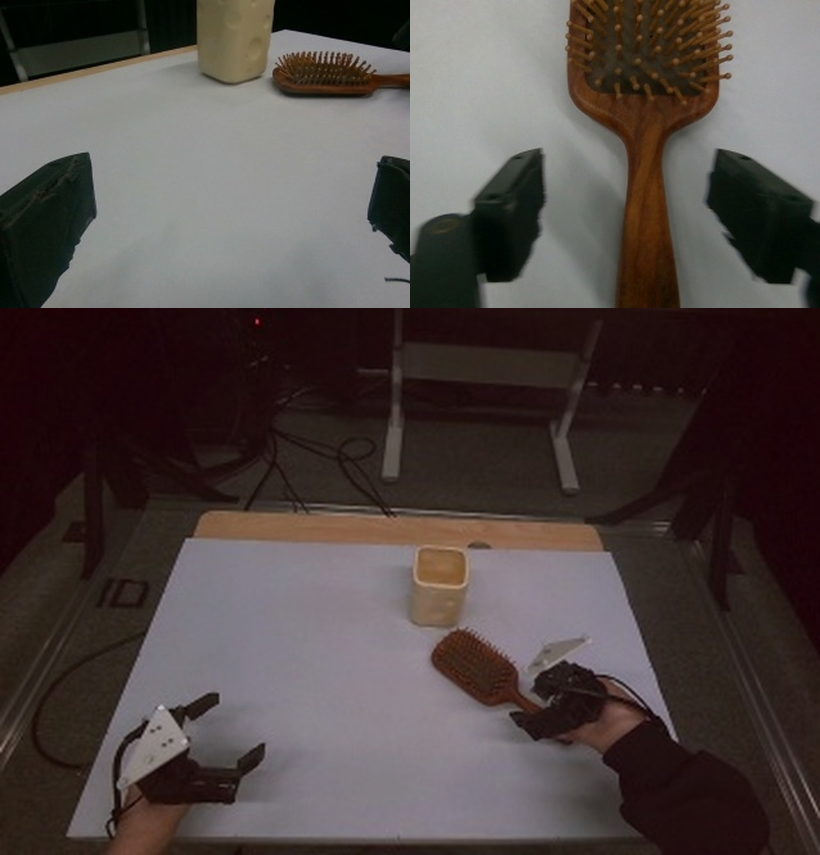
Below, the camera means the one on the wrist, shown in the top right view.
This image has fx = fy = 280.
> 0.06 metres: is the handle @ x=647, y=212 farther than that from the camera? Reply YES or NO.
YES
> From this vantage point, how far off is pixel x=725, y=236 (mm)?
152 millimetres
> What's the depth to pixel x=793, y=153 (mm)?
166 millimetres
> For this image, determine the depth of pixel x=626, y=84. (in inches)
5 inches
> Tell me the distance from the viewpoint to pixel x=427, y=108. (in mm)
142 millimetres
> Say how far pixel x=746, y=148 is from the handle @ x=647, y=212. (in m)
0.07 metres
